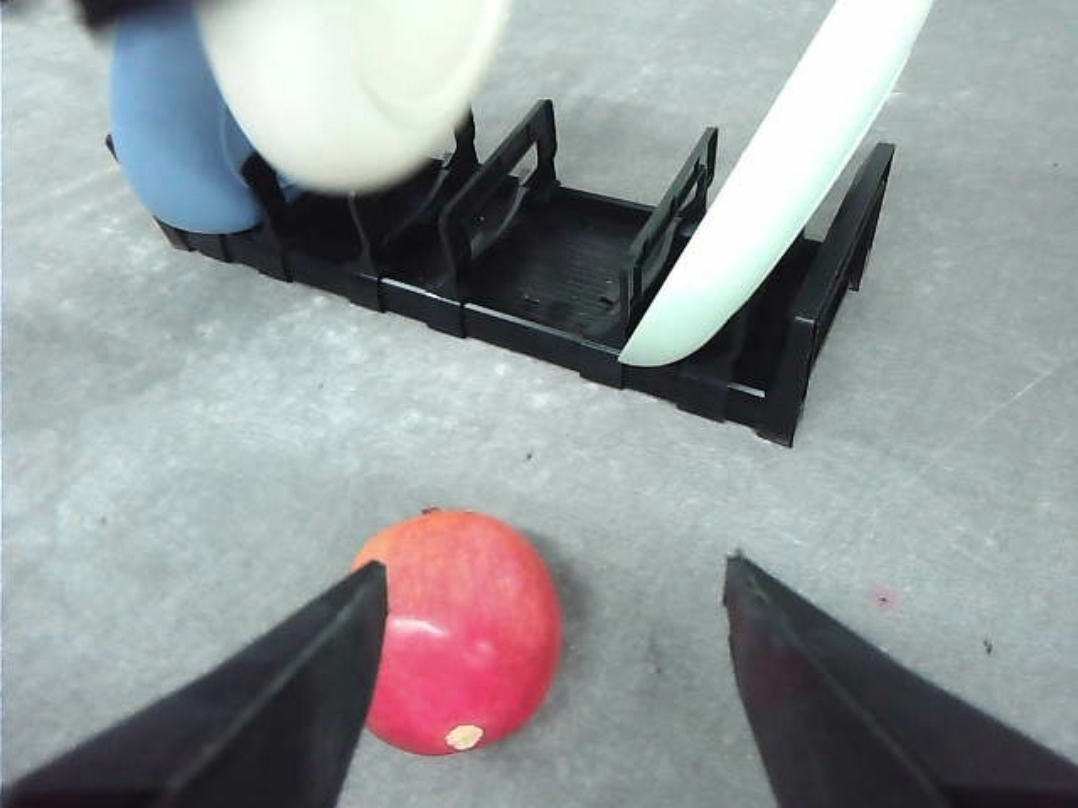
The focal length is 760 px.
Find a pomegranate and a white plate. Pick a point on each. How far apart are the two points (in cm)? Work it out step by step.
Pomegranate: at (474, 625), depth ~ 23.9 cm
White plate: at (346, 76), depth ~ 27.1 cm
Gap in the image plane ~ 19.2 cm
Depth gap = 27.1 - 23.9 = 3.2 cm
Total distance = sqrt(gap in the image plane**2 + depth gap**2) = sqrt(19.2**2 + 3.2**2) = 19.5 cm
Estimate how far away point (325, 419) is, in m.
0.38
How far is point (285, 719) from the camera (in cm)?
8.6
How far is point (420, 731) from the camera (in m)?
0.24
